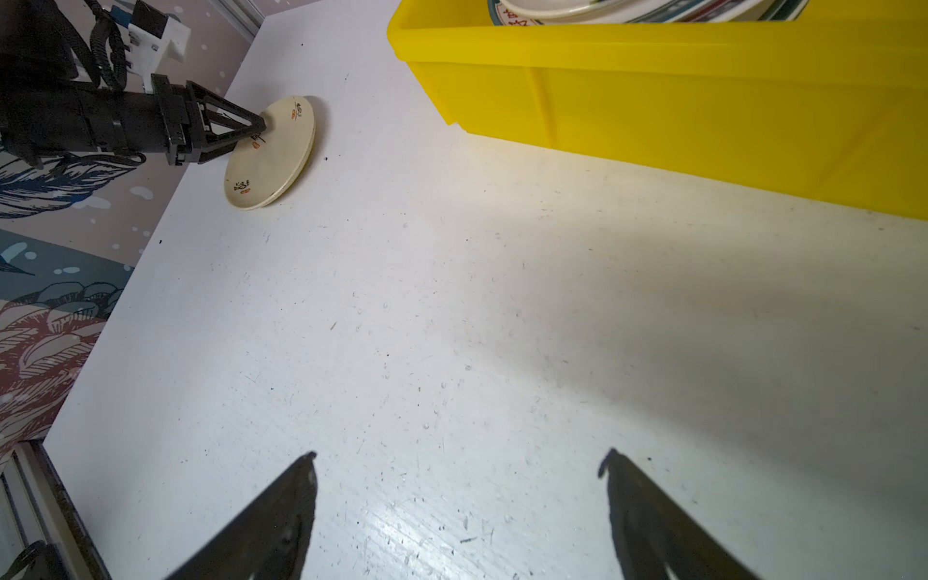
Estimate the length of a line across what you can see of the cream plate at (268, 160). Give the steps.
Real size ≈ 15.2 cm
Edge pixels: (232, 204), (311, 105)
Size in pixels = √((311 - 232)² + (204 - 105)²) = 127 px
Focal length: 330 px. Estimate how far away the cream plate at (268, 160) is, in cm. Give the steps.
Depth = focal length × real size / size in pixels = 330 × 15.2 / 127 = 39.5 cm
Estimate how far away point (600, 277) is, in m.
0.212
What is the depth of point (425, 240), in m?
0.279
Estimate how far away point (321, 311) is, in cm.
30.4
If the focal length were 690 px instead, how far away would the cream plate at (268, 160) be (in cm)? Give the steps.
Depth = focal length × real size / size in pixels = 690 × 15.2 / 127 = 82.6 cm
